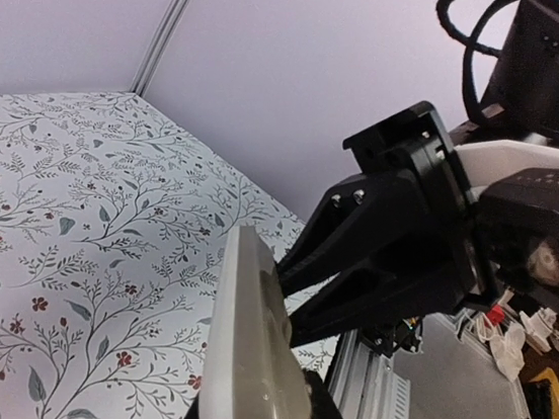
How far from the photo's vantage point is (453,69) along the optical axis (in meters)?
0.608

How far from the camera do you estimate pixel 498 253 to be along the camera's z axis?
0.101 metres

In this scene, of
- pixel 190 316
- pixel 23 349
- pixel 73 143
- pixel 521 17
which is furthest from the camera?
pixel 73 143

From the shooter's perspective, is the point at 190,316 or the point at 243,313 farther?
the point at 190,316

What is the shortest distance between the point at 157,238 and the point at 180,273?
0.207 feet

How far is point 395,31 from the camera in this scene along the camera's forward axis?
2.054ft

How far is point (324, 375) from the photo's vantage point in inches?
15.79

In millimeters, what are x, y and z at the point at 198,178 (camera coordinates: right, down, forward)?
(-150, -58, 630)

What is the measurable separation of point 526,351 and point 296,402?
1.436 metres

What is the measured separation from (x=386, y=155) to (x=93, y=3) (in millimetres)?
700

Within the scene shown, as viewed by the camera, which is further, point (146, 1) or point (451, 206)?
point (146, 1)

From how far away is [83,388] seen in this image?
0.228m

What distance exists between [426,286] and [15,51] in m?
0.702

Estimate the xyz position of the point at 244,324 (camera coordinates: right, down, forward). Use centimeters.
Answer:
(-0.7, 2.5, 7.1)

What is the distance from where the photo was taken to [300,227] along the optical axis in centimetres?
70.7

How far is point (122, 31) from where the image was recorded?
0.665 meters

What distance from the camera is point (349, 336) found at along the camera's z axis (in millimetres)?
495

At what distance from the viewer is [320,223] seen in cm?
16.5

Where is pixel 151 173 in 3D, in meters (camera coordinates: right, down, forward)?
(-0.215, -0.061, 0.552)

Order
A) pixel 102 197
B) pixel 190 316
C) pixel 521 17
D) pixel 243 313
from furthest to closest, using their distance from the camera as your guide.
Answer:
pixel 102 197 > pixel 190 316 > pixel 521 17 > pixel 243 313

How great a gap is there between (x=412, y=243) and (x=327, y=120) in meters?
0.629

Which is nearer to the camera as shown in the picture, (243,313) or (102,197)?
(243,313)

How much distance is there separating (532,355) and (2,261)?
1.537 meters
